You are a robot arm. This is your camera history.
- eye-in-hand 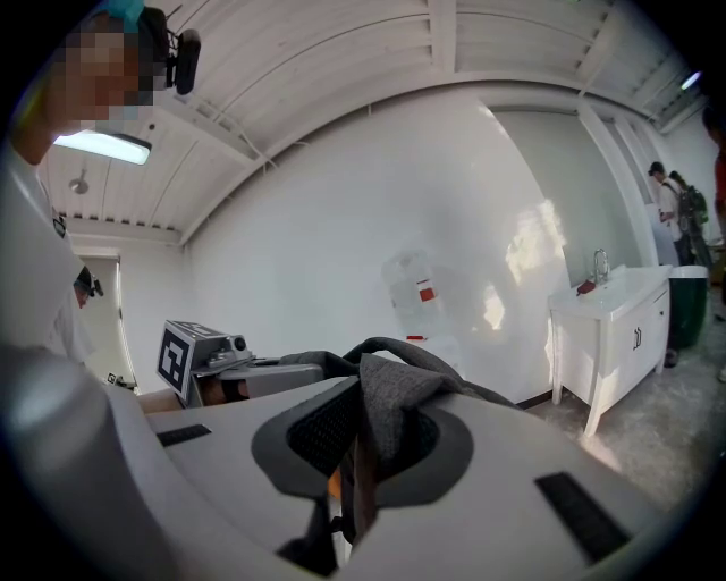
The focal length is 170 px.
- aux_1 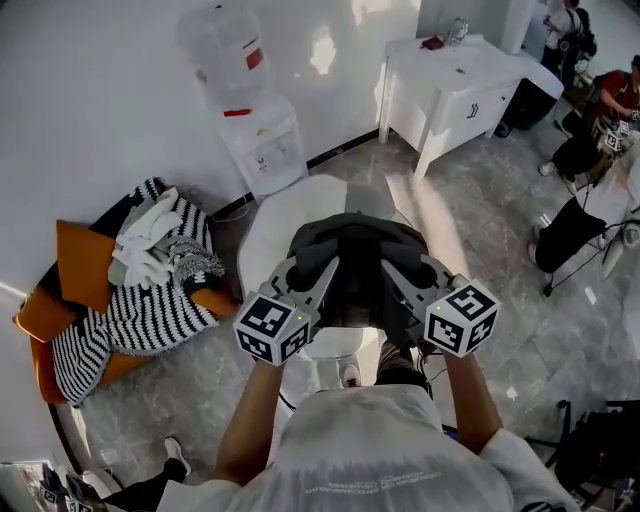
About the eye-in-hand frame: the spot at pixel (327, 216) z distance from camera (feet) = 4.0
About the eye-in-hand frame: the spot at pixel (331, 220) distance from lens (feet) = 4.0
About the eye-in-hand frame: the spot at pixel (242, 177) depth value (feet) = 4.3
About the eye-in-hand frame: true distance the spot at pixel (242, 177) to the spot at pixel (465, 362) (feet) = 8.3
